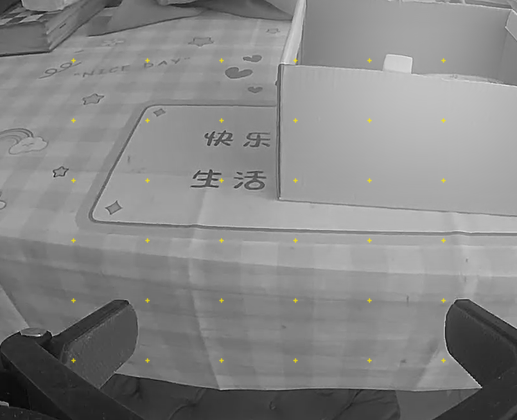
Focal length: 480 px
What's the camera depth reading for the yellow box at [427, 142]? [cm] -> about 32.7cm
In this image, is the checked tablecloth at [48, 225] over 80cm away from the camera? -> no
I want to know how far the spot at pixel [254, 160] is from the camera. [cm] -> about 42.8cm
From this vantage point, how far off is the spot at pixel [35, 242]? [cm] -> about 35.6cm
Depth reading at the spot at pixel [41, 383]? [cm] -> about 6.8cm
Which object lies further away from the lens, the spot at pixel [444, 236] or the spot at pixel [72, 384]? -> the spot at pixel [444, 236]
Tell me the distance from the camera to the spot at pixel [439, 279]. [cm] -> about 32.5cm
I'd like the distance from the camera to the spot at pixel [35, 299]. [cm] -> about 40.5cm
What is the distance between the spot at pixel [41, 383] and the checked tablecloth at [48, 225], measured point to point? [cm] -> about 33.0cm
